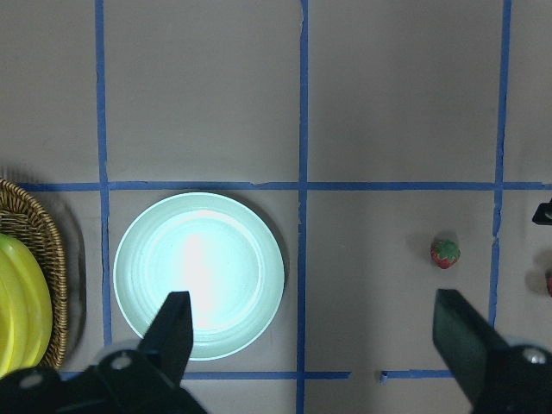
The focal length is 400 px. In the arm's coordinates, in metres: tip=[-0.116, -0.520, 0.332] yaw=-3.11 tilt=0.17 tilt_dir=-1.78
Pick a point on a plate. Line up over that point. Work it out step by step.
Plate: at (200, 243)
Spot straight below the gripper: (288, 225)
Gap right in the picture: about -0.106 m
Gap up in the picture: about -0.020 m
Picture right, in the arm's axes = (cos(yaw), sin(yaw)) = (cos(-3.11), sin(-3.11)) = (-1.000, -0.032)
Picture up, in the arm's axes = (-sin(yaw), cos(yaw)) = (0.032, -1.000)
Move = gap right * picture right + gap up * picture up = -0.106 * (-1.000, -0.032) + (-0.020) * (0.032, -1.000) = (0.105, 0.023) m
Target = tip + move = (-0.116, -0.520) + (0.105, 0.023) = (-0.011, -0.497) m
Length of the move = sqrt(0.105^2 + 0.023^2) = 0.107 m
Lined up already (within 0.02 m)? 0.107 >= 0.02, so no
